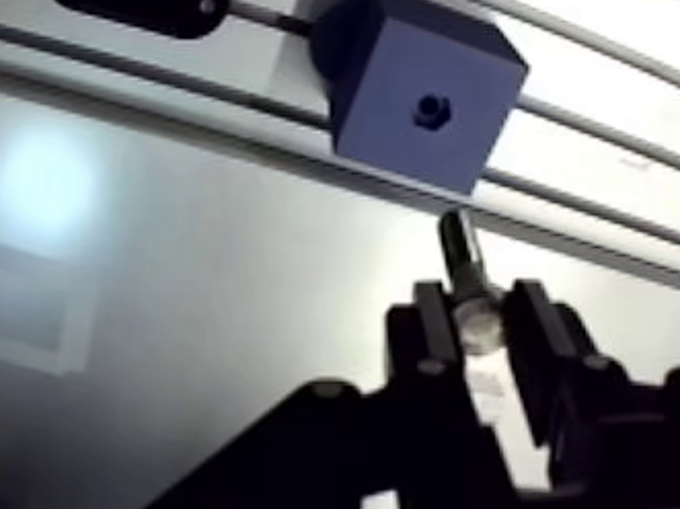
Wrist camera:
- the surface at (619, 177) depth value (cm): 47.4
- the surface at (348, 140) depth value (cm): 37.7
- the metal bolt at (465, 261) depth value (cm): 19.0
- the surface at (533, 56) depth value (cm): 42.9
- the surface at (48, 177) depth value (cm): 44.3
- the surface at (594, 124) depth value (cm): 46.0
